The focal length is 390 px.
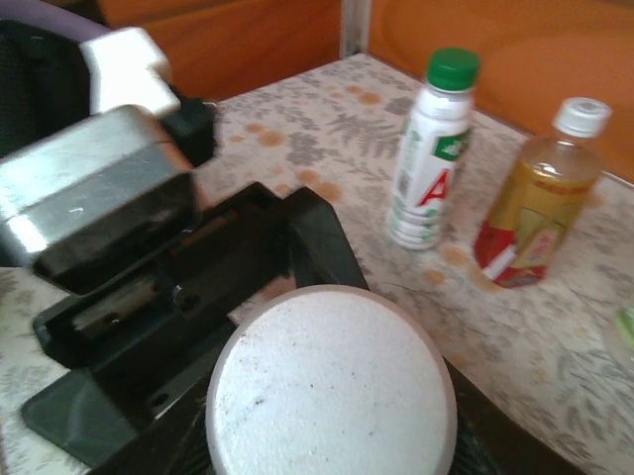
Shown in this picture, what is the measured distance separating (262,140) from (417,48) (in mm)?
371

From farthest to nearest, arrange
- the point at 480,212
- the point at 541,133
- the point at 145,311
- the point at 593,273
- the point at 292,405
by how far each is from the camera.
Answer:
the point at 541,133, the point at 480,212, the point at 593,273, the point at 145,311, the point at 292,405

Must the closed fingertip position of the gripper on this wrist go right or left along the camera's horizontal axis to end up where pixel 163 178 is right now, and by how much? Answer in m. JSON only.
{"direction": "left", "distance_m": 0.037}

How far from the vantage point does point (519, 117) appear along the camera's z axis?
619mm

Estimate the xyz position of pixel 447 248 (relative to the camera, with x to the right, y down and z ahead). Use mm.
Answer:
(144, 9, 430)

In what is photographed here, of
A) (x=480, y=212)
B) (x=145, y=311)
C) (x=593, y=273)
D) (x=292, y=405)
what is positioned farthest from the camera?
(x=480, y=212)

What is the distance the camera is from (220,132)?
59.3cm

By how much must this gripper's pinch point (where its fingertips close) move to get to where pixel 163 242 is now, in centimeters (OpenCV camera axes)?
(-4.8, -3.2, 1.9)

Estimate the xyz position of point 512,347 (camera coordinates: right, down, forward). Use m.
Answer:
(0.177, 0.098, 0.350)

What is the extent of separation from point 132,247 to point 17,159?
0.104 ft

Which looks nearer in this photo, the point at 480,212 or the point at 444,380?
the point at 444,380

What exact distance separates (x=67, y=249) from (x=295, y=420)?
0.195 ft

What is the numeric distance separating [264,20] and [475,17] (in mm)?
358

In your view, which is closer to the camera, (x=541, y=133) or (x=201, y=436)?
(x=201, y=436)

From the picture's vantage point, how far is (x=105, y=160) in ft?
0.277

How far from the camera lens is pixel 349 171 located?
1.718ft

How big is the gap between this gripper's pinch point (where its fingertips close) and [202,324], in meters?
0.080

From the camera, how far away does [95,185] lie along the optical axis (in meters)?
0.082

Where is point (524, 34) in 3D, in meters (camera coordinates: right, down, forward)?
(0.301, -0.303, 0.558)

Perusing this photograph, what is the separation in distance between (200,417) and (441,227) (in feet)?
1.229

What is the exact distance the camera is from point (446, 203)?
0.376 m

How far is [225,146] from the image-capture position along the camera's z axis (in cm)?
57.0

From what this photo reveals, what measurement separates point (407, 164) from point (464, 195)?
0.168 m

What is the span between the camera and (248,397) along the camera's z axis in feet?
0.206

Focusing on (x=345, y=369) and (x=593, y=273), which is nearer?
(x=345, y=369)

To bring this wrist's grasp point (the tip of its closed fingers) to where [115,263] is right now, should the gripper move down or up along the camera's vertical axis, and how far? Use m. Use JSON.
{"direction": "up", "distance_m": 0.026}

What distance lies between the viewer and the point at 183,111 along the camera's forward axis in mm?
104
